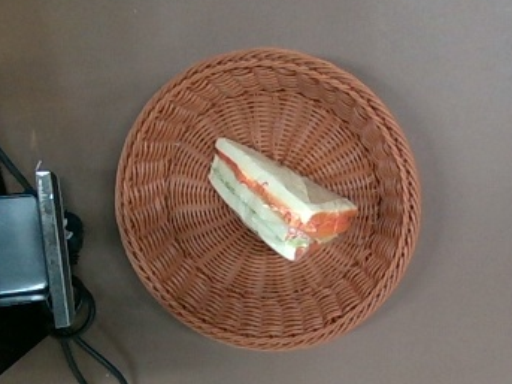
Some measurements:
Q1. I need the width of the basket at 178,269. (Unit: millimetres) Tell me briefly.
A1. The breadth of the basket at 178,269 is about 290 mm.

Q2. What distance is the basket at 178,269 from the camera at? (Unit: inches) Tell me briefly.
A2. The basket at 178,269 sits 23.5 in from the camera.

